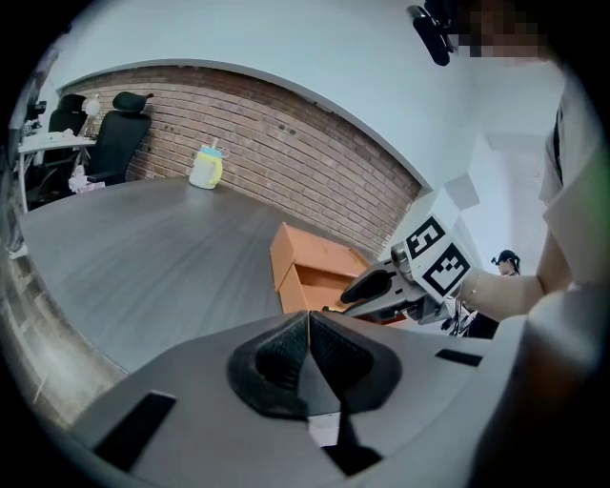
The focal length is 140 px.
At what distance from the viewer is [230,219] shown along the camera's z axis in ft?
1.285

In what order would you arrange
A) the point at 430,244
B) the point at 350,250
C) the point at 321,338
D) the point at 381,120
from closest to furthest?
the point at 321,338 < the point at 430,244 < the point at 350,250 < the point at 381,120

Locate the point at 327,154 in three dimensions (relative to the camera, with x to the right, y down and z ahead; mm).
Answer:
(137, -547, 810)

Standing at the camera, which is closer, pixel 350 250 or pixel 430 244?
pixel 430 244

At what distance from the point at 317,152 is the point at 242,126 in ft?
1.583

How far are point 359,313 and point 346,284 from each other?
11.7 centimetres

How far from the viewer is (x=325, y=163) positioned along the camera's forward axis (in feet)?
2.727

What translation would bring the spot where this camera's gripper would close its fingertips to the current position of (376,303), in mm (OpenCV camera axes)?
(92, 33, 74)

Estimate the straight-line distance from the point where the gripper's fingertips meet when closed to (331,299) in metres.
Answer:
0.184

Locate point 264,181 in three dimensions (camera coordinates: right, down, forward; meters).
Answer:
(-0.253, -0.378, 0.833)

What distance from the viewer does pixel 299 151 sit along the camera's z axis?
783mm

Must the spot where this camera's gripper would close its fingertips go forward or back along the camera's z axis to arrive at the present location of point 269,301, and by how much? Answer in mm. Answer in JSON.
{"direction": "forward", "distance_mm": 105}

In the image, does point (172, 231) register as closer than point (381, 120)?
Yes

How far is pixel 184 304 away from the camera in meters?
0.137

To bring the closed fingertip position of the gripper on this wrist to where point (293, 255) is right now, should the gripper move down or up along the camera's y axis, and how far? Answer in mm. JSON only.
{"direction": "up", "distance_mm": 32}

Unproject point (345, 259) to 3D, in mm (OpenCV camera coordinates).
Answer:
(99, 42, 345)

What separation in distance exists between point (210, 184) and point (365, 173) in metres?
0.913

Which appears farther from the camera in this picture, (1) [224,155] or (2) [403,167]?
(2) [403,167]

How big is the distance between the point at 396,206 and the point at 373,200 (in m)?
0.226

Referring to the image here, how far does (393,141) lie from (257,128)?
2.678 ft

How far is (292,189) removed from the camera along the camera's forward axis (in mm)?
875

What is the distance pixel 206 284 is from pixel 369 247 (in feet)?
3.819

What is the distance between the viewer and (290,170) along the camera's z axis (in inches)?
32.48

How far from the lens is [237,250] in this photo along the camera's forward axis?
28.9cm

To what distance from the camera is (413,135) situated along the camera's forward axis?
0.679 m

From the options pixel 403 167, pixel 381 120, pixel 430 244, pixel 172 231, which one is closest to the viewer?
pixel 430 244

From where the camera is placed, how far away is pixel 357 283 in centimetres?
24.7
